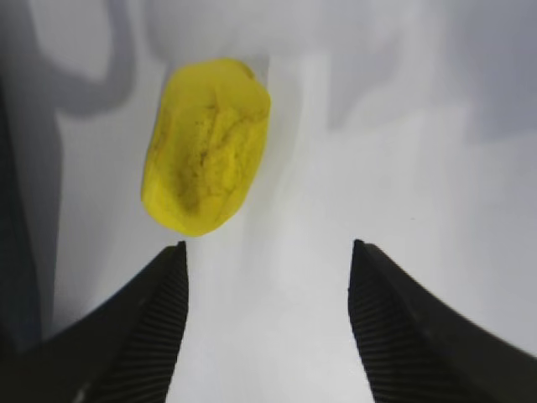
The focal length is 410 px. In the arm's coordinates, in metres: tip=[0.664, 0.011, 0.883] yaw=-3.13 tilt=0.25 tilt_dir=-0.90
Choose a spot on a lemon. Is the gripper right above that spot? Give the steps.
Lemon: pixel (207, 156)
Where the gripper would land: (286, 208)
Error right in the image: about -0.022 m
Error up in the image: about 0.031 m
Image right, in the arm's axes = (cos(yaw), sin(yaw)) = (cos(-3.13), sin(-3.13)) = (-1.000, -0.012)
Image up, in the arm's axes = (-sin(yaw), cos(yaw)) = (0.012, -1.000)
Move = error right * image right + error up * image up = -0.022 * (-1.000, -0.012) + 0.031 * (0.012, -1.000) = (0.022, -0.031) m
Target = tip + move = (0.664, 0.011) + (0.022, -0.031) = (0.686, -0.020) m
Length of the move = sqrt(0.022^2 + (-0.031)^2) = 0.038 m
Lined up (within 0.02 m)? 0.038 >= 0.02, so no
